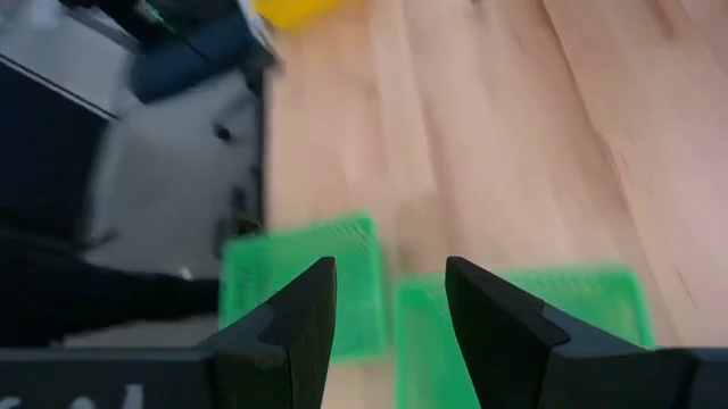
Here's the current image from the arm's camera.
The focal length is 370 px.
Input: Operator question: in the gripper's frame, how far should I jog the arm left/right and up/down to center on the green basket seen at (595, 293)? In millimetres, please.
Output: 156 mm to the right and 92 mm down
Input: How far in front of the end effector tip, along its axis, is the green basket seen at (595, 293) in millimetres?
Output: 125 mm
